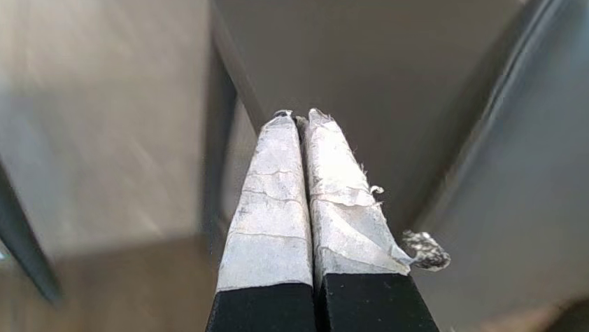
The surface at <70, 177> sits 979 mm from the camera.
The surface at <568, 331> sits 567 mm from the camera.
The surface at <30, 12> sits 1329 mm from the camera.
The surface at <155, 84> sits 1225 mm from the camera.
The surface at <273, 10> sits 498 mm from the camera.
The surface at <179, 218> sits 966 mm from the camera.
